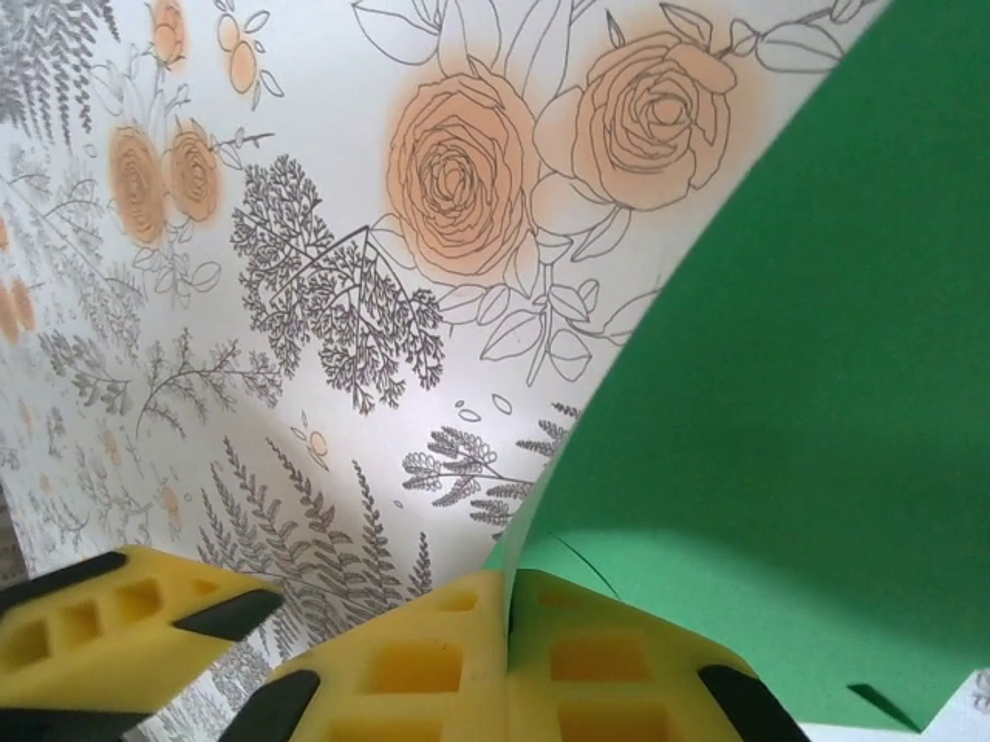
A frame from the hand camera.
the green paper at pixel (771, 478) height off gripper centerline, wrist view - up: 0.016 m
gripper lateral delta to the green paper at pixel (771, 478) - right: 0.042 m
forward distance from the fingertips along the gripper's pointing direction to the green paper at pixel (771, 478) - 0.009 m
